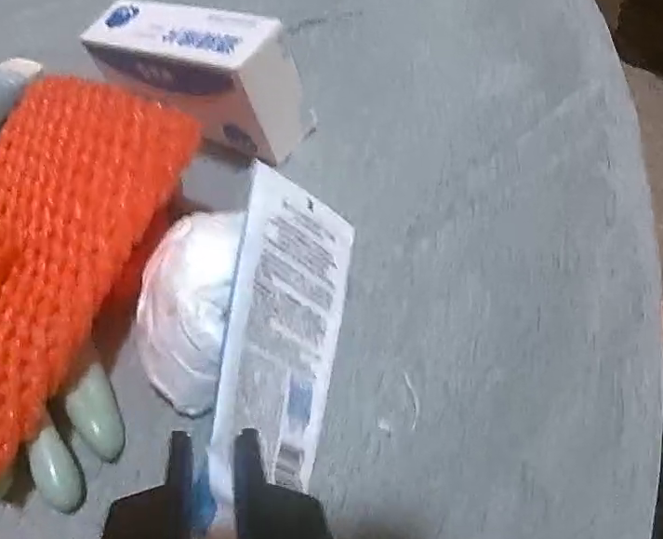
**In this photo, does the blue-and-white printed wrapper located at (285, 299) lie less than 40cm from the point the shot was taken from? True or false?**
True.

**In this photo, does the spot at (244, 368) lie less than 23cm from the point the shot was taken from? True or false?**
True.

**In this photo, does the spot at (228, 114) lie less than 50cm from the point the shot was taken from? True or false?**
True.

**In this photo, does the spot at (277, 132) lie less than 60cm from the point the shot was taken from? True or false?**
True.

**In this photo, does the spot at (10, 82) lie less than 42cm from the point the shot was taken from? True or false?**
True.

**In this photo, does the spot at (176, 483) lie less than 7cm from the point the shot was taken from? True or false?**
False.

